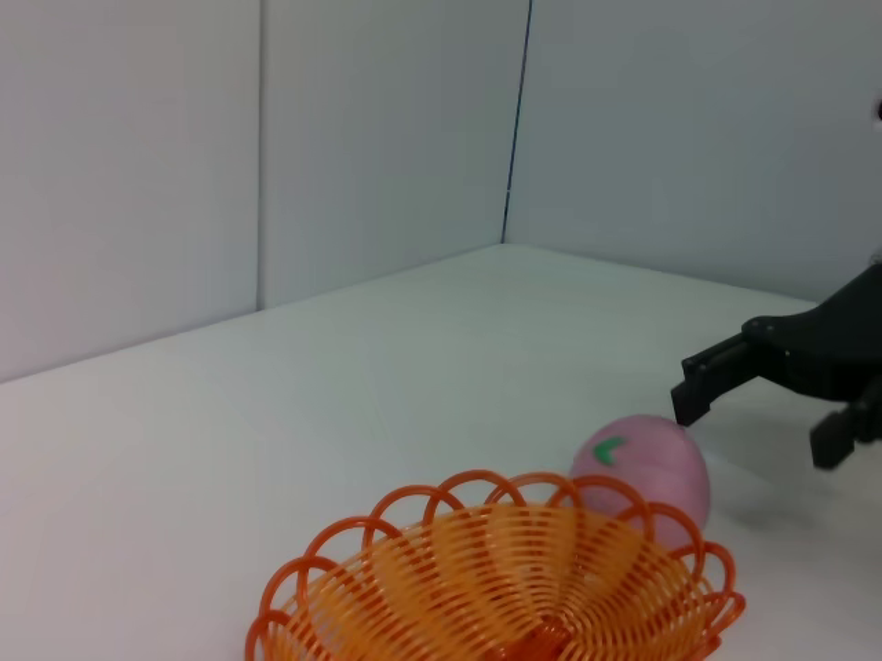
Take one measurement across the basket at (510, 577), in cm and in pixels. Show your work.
True size ≈ 15.9 cm
Edge pixels: (285, 565), (733, 565)
Apparent size = 733 - 285 = 448 px
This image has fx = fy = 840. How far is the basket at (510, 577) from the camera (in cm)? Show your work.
Distance from the camera = focal length · true size / apparent size = 840 · 15.9 / 448 = 29.8 cm
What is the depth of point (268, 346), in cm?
56.5
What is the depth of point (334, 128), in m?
0.647
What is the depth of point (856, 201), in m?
0.757
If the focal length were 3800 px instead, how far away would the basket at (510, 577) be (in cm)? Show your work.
Distance from the camera = focal length · true size / apparent size = 3800 · 15.9 / 448 = 134.9 cm
